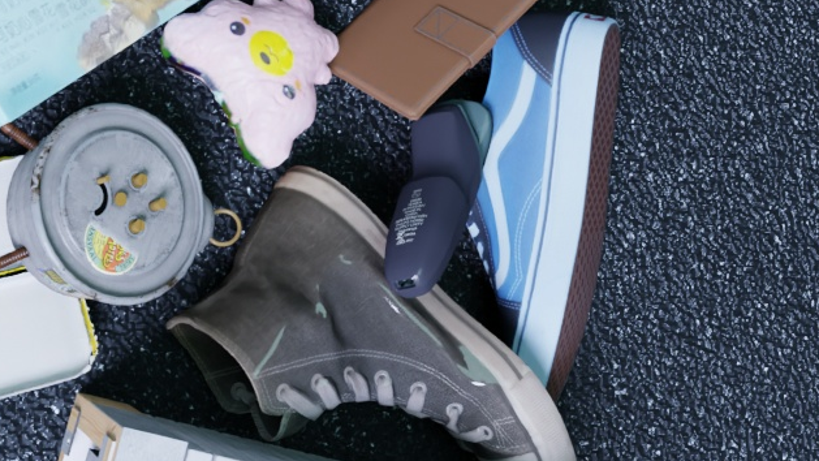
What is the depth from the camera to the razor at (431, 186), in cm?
64.7
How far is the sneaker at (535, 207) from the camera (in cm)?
72.2
